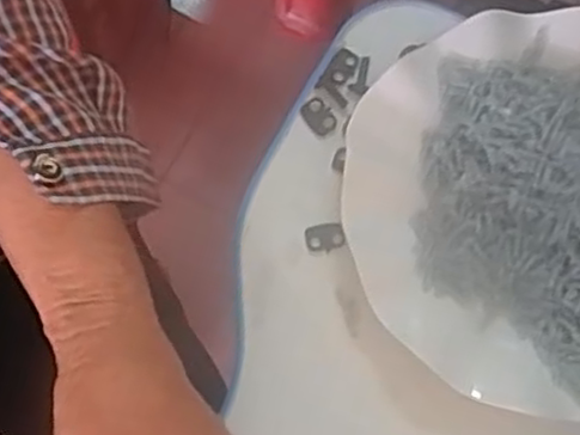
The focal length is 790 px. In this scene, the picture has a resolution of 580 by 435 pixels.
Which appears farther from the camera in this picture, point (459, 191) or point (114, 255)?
point (459, 191)

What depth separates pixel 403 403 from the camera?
357 millimetres

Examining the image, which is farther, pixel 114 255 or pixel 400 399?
pixel 400 399

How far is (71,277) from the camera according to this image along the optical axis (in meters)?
0.297

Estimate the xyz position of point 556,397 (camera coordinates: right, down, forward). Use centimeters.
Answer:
(11.4, 7.8, 34.6)

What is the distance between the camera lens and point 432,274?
0.366 metres

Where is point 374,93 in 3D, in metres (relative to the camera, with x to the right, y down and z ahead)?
(0.038, -0.056, 0.378)

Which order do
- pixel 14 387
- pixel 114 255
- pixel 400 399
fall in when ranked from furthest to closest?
1. pixel 14 387
2. pixel 400 399
3. pixel 114 255

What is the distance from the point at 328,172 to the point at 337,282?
0.055m

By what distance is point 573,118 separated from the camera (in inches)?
14.73

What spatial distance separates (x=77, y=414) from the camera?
264mm

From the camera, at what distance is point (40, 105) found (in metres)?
0.317

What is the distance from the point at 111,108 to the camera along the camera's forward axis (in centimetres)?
34.2

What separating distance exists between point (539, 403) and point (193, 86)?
3.165ft

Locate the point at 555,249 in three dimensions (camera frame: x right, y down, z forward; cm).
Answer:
(11.7, 1.5, 36.4)

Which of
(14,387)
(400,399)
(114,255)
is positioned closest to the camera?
(114,255)

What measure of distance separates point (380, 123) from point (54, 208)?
0.157 m

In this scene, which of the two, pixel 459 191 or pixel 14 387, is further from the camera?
pixel 14 387

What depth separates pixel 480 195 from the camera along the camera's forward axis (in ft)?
1.223

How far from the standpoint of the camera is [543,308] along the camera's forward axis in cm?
36.1

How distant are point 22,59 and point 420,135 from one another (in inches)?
7.15

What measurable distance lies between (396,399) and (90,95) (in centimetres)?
19.0

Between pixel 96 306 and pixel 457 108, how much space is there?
7.73 inches
